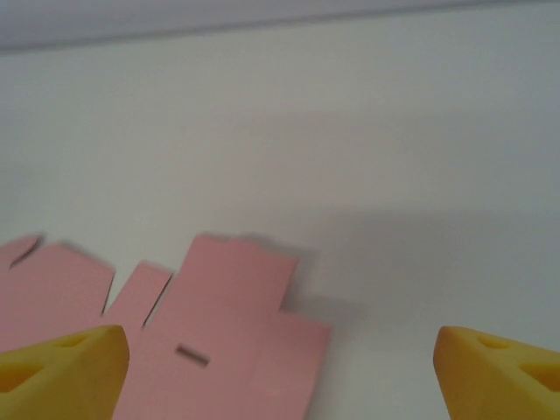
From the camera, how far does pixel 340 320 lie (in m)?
0.23

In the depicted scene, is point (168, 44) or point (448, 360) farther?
point (168, 44)

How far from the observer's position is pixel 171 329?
250 mm

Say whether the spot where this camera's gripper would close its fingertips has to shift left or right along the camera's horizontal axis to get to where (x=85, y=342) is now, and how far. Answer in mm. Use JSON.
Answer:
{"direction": "left", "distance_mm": 46}

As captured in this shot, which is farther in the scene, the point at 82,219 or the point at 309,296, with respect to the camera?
the point at 82,219

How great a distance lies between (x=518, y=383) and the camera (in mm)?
63

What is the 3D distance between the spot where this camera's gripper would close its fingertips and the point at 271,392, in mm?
147

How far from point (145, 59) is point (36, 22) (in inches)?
9.06

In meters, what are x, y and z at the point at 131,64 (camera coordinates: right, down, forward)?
(-0.196, -0.189, 0.443)

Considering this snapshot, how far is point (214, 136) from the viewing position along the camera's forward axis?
13.58 inches

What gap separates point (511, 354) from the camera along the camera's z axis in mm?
73

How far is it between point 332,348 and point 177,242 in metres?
0.15

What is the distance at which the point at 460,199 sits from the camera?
0.857 ft

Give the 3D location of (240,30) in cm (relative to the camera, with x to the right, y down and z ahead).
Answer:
(-5.4, -23.1, 43.8)

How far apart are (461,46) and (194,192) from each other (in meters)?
0.31

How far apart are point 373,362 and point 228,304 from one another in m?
0.11

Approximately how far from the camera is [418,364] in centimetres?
21.0

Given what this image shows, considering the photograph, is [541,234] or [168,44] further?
[168,44]

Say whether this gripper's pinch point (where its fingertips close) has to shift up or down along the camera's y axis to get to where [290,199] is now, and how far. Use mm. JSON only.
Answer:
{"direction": "up", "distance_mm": 44}

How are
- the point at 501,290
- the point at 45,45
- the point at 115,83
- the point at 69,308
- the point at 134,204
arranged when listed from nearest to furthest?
the point at 501,290 → the point at 69,308 → the point at 134,204 → the point at 115,83 → the point at 45,45

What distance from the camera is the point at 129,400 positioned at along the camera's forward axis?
0.753 feet

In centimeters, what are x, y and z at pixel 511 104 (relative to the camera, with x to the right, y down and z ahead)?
(20.3, -9.3, 29.9)

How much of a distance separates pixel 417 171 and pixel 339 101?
11.0 centimetres

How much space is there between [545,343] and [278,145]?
24.5 centimetres

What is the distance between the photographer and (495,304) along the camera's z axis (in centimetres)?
21.9

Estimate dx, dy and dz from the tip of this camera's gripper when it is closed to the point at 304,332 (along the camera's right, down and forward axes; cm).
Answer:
(1.4, 4.8, 13.8)

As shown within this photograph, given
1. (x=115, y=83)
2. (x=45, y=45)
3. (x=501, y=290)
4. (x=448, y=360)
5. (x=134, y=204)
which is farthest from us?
(x=45, y=45)
